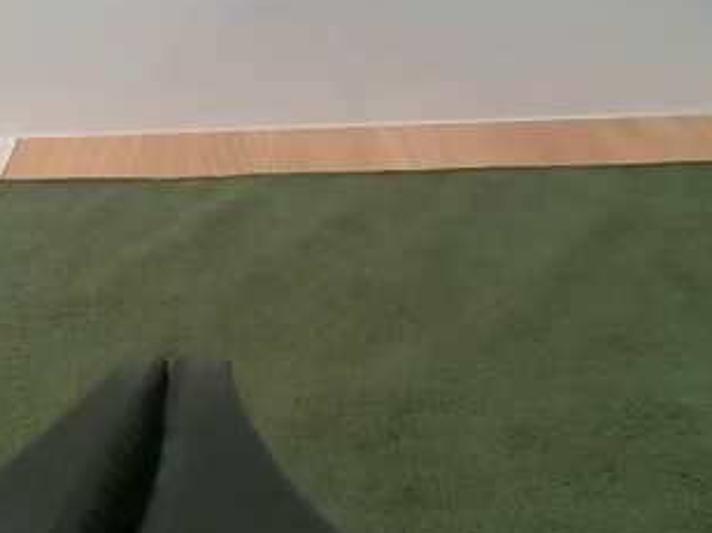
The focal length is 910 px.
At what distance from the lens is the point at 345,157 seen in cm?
46.3

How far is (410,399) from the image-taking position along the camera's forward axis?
0.32 meters

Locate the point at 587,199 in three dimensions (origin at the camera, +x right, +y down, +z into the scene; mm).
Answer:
(106, -32, 429)

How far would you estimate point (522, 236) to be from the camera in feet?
1.33

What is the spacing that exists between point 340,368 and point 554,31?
23.6 cm

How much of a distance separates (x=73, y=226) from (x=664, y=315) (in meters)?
0.25

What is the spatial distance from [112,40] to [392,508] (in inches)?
11.28

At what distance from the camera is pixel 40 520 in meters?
0.07

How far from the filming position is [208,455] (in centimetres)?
9.5

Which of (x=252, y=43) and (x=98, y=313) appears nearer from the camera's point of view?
(x=98, y=313)

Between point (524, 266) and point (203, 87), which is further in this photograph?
point (203, 87)

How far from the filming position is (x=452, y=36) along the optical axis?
46.7 cm

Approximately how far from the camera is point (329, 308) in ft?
1.18

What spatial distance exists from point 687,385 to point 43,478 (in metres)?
0.29

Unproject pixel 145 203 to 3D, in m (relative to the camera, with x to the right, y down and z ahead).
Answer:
(-0.101, -0.030, 0.423)

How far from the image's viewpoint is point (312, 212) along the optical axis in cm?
41.7

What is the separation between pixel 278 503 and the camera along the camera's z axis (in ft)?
0.28

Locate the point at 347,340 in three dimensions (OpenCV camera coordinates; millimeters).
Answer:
(-4, 27, 346)

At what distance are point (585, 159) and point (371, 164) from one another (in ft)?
0.35

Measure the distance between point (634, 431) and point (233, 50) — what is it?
0.887 ft

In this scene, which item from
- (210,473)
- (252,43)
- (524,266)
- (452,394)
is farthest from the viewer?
(252,43)

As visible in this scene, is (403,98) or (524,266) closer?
(524,266)

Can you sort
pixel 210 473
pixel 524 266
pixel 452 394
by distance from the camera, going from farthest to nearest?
pixel 524 266, pixel 452 394, pixel 210 473
